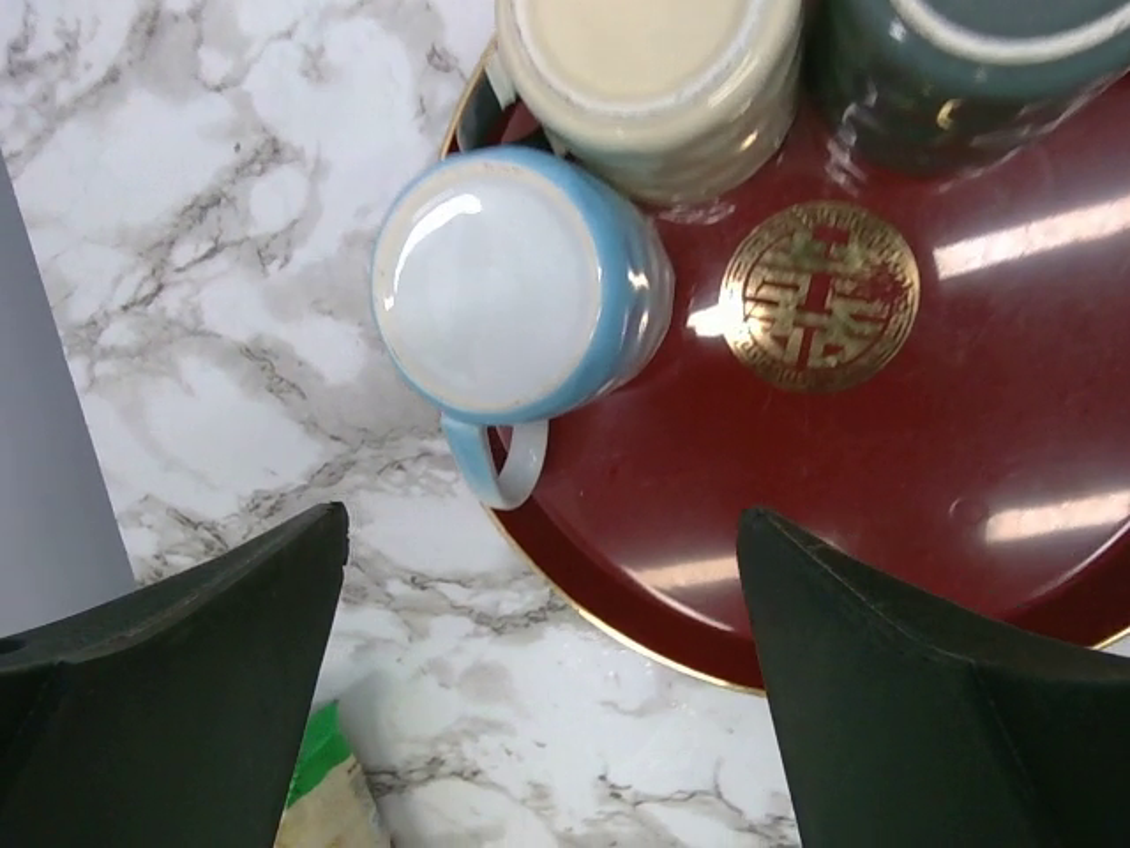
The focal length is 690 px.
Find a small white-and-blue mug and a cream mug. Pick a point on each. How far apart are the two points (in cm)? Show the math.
Small white-and-blue mug: at (523, 290), depth ≈ 19.5 cm
Cream mug: at (668, 96), depth ≈ 18.0 cm
Gap in the image plane ≈ 6.2 cm
Depth gap = 19.5 - 18.0 = 1.5 cm
Distance = sqrt(gap in the image plane^2 + depth gap^2) = sqrt(6.2^2 + 1.5^2) = 6.4 cm
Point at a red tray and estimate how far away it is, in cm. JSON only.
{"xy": [950, 446], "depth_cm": 25.4}
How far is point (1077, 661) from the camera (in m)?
0.067
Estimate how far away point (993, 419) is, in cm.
24.8
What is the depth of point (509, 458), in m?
0.285
